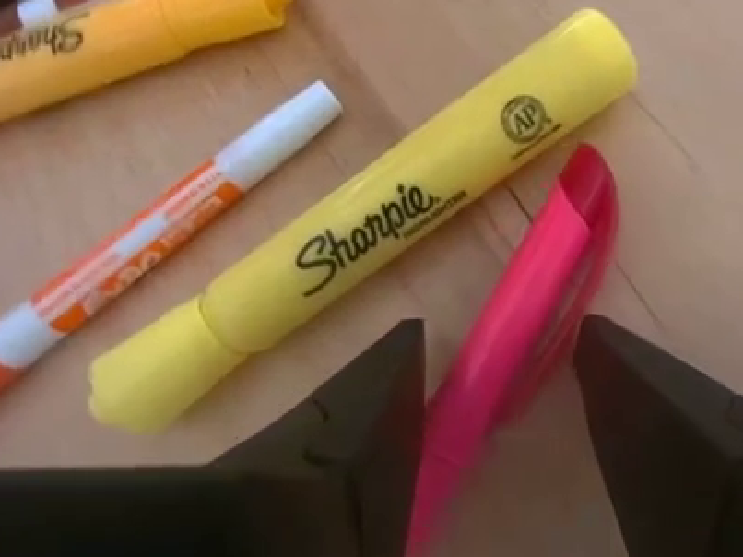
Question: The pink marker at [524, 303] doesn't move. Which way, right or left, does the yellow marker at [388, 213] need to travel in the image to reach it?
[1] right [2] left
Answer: [1] right

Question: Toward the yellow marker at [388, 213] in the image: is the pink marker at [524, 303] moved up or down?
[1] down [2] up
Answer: [2] up

